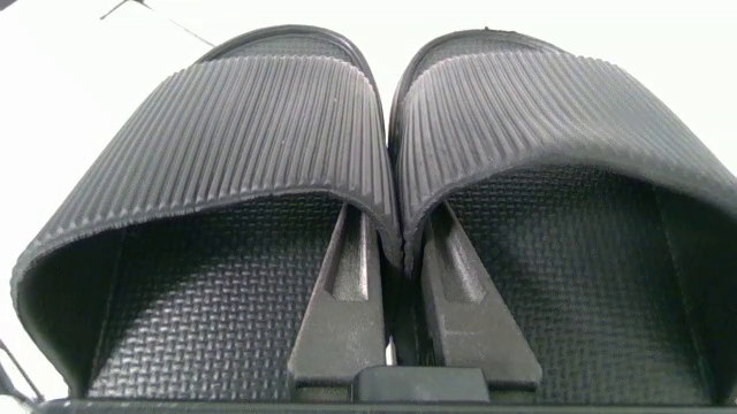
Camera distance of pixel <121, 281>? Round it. Approximately 4 inches.
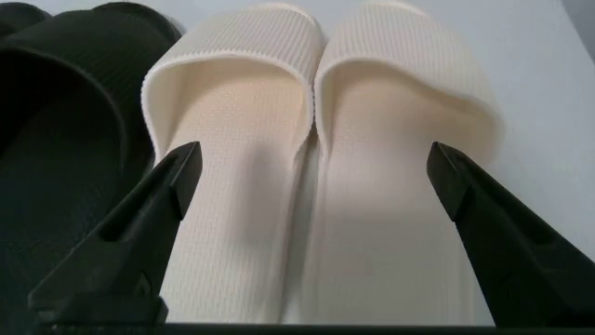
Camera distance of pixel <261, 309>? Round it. Approximately 6 inches.
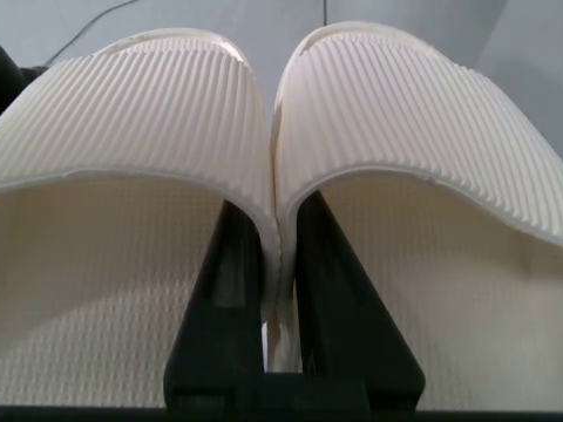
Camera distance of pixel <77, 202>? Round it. Approximately 5 inches.
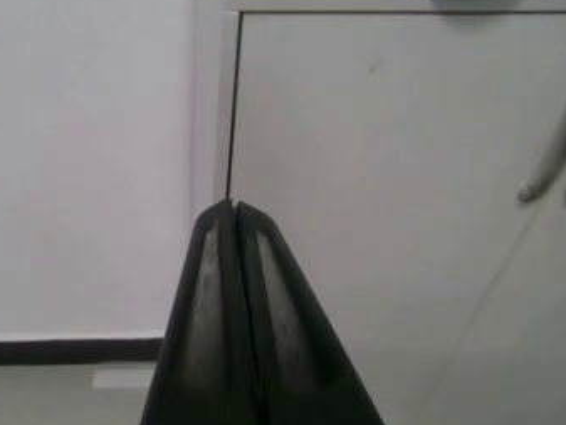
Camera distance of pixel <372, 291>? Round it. Approximately 21 inches.
